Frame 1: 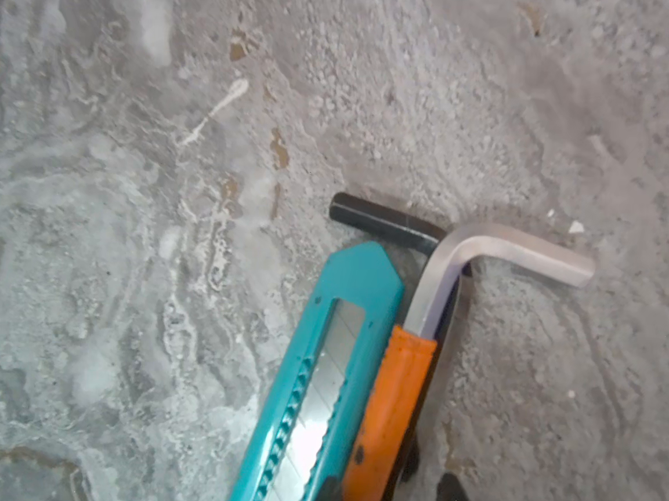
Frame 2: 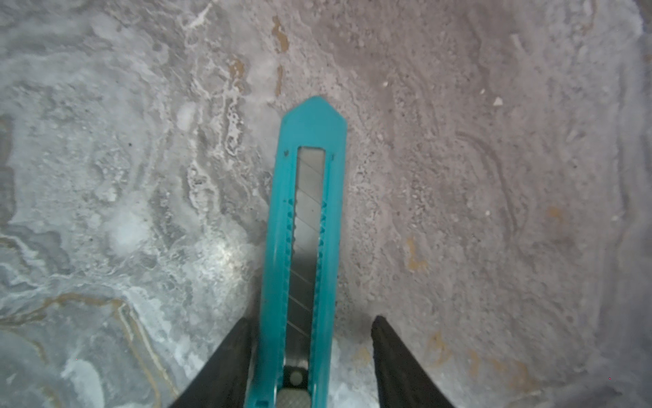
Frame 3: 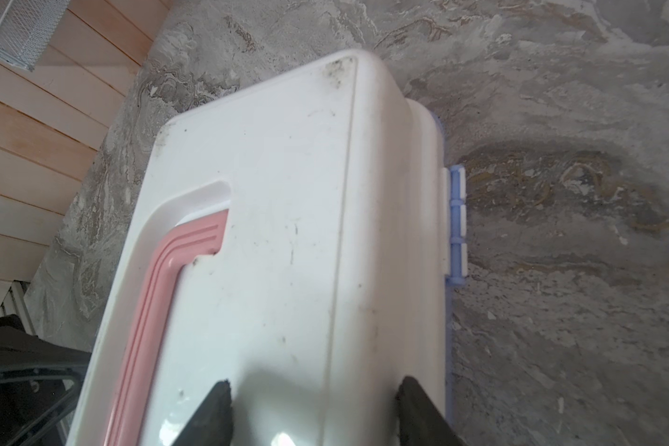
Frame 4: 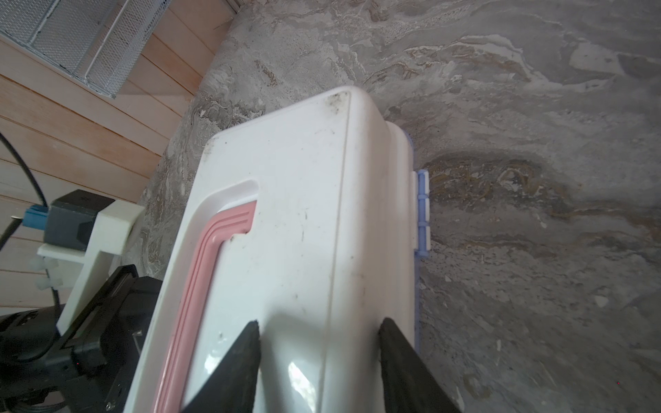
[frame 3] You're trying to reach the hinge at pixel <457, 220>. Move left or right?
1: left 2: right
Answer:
2
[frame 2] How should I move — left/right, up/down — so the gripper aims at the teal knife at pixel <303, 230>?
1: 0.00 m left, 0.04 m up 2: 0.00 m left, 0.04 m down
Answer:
1
